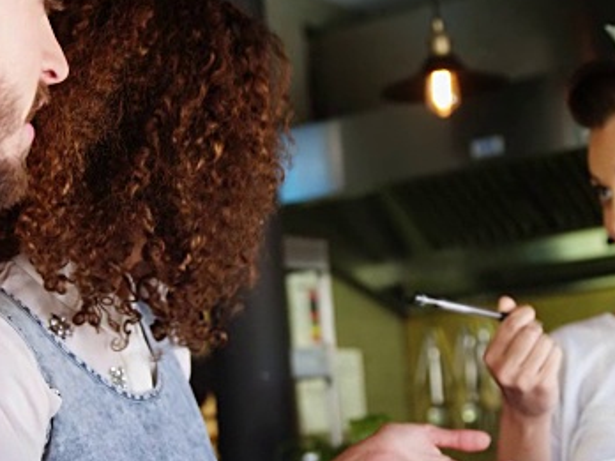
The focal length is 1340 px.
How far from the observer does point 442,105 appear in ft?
14.2

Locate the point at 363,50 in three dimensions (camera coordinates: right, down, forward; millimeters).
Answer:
(231, -750, 5579)

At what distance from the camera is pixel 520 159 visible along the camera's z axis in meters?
4.88

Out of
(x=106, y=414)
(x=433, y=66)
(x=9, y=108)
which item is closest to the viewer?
(x=9, y=108)

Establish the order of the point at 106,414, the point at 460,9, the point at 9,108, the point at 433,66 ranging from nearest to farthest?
the point at 9,108 → the point at 106,414 → the point at 433,66 → the point at 460,9

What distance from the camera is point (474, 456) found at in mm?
5369

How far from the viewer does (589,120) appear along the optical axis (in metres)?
2.29

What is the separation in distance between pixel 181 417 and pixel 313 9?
454cm

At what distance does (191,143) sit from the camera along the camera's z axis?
155cm

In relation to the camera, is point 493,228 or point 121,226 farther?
point 493,228

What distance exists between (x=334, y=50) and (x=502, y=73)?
898mm

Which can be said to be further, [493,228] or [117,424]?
[493,228]

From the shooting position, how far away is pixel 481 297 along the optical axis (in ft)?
18.5

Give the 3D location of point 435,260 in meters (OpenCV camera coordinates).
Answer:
(0.54, 0.13, 5.70)

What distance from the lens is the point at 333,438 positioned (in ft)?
16.4

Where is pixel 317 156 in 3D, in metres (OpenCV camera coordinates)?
(0.04, -0.30, 5.33)

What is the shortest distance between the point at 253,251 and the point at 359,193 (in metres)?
3.60

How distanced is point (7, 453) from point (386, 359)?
4.72m

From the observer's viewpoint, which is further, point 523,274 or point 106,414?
point 523,274

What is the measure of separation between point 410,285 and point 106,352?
4.40 metres

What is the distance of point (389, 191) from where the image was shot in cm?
541

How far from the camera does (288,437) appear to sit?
3.87 m

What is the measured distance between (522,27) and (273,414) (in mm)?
1998
